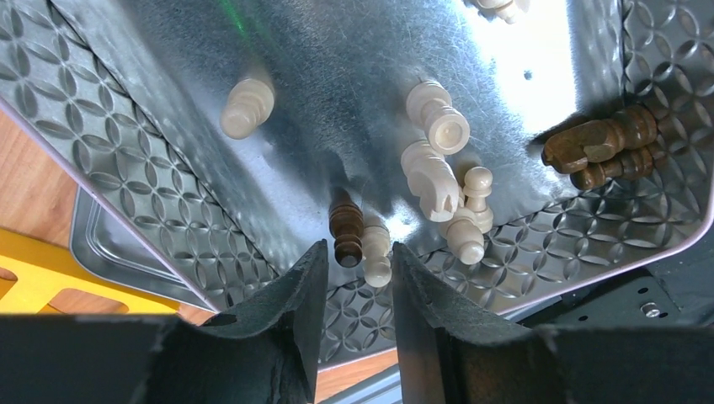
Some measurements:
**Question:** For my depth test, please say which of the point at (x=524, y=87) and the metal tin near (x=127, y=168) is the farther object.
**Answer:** Depth comparison of the point at (x=524, y=87) and the metal tin near (x=127, y=168): the farther is the point at (x=524, y=87).

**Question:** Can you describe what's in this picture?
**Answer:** A two-fingered black gripper reaches over a shiny container with patterned sides that holds scattered light and dark chess pieces.

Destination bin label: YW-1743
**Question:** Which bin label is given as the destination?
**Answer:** The destination bin label is YW-1743.

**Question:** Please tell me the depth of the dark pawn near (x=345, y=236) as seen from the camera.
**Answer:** Seen from the camera, the dark pawn near (x=345, y=236) lies at a depth of 15 cm.

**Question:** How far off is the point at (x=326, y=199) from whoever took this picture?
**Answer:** The image puts the point at (x=326, y=199) at a depth of 17 cm.

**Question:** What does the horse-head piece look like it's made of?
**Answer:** It looks like it's made of wood.

